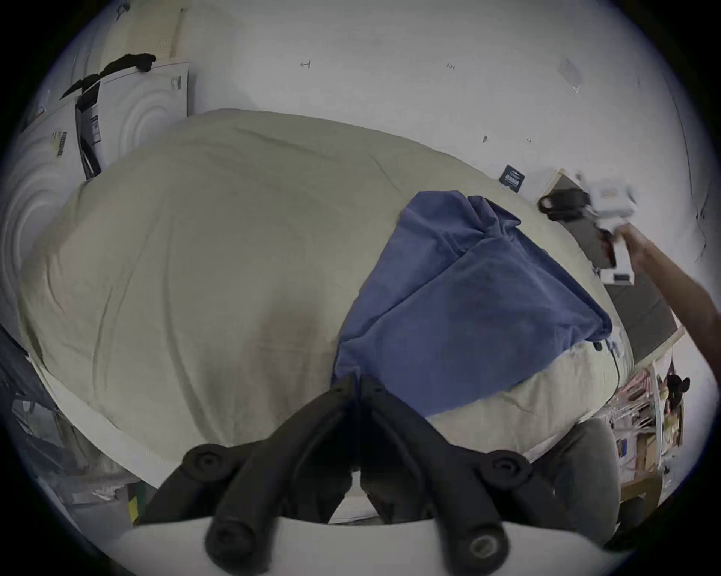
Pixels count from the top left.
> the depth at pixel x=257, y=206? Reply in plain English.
The photo places pixel x=257, y=206 at a depth of 0.246 meters.
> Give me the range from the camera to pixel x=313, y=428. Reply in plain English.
From the lens, pixel x=313, y=428 is about 0.065 meters away.
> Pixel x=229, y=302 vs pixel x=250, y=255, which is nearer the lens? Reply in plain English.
For pixel x=229, y=302 versus pixel x=250, y=255, closer to the camera is pixel x=229, y=302.
